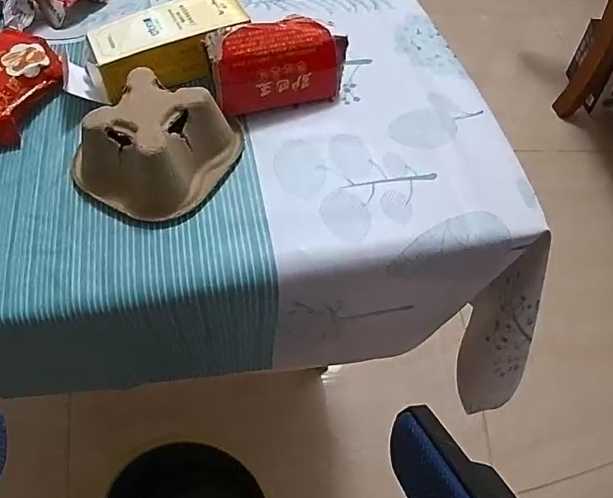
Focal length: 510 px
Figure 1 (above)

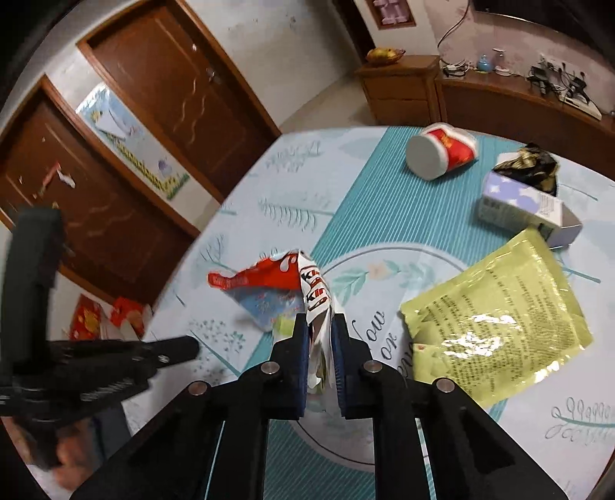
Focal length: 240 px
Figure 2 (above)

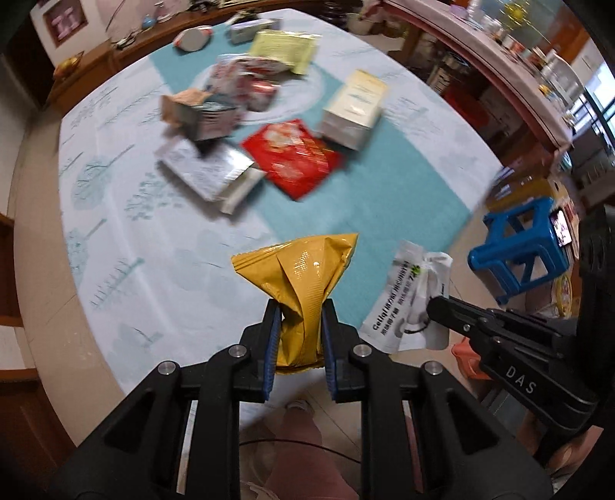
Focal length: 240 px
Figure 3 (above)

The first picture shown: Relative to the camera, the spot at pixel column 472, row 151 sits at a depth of 35 cm.
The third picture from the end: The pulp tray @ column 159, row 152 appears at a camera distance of 28 cm.
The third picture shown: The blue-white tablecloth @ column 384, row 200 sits 25 cm from the camera.
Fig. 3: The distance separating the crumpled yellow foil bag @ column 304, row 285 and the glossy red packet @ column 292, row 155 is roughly 19 cm.
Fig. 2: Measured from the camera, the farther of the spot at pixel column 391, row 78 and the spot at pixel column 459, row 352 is the spot at pixel column 391, row 78.
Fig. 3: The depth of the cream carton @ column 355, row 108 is 25 cm.
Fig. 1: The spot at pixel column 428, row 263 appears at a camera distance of 32 cm.
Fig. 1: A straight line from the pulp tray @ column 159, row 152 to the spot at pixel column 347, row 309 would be 16 cm long.
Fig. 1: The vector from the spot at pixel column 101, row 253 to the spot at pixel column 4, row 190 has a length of 10 cm.
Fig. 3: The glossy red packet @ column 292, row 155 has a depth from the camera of 25 cm.
